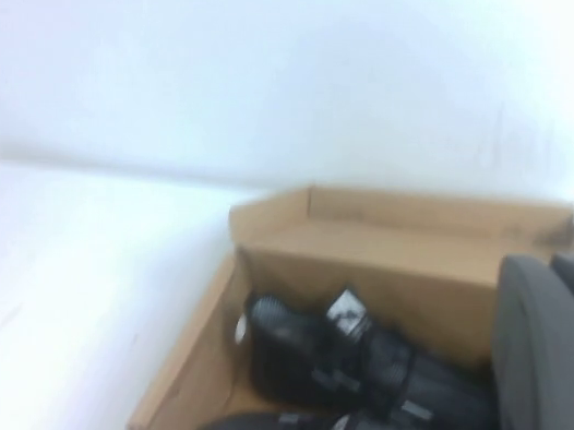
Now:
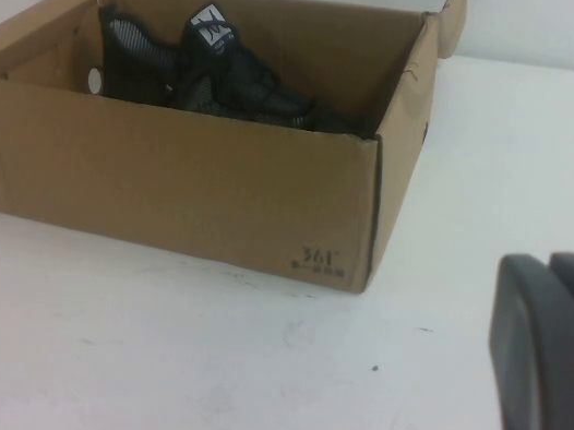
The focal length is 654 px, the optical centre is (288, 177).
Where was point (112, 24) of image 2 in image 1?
[257, 307]
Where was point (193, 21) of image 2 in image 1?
[332, 310]
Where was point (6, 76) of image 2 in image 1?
[178, 393]
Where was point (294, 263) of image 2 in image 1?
out of view
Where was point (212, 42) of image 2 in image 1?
[349, 329]
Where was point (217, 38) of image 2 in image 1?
[356, 324]
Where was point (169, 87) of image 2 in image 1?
[315, 369]
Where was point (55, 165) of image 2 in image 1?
out of view
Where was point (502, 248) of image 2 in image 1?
out of view
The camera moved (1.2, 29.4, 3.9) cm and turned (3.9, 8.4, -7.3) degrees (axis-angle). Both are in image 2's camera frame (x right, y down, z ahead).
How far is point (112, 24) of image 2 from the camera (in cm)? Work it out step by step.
In image 1: (257, 307)
Lens distortion: small
With the camera's turn undone = (257, 307) rotated by (-3.9, -8.4, 7.3) degrees = (139, 346)
Shift in y = 346 - 24 = 322 px
Pixels from centre = 346 - 177 = 169 px
Depth = (focal length × move down - pixels from centre × move ahead) / shift = (654 × 29.4 - 169 × 3.9) / 322 = (19227.6 - 659.1) / 322 = 18568.5 / 322 = 57.7 cm
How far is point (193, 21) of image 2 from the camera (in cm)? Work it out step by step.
In image 1: (332, 310)
Lens distortion: small
With the camera's turn undone = (332, 310) rotated by (-3.9, -8.4, 7.3) degrees = (216, 356)
Shift in y = 356 - 21 = 335 px
Pixels from centre = 356 - 177 = 179 px
Depth = (focal length × move down - pixels from centre × move ahead) / shift = (654 × 29.4 - 179 × 3.9) / 335 = (19227.6 - 698.1) / 335 = 18529.5 / 335 = 55.3 cm
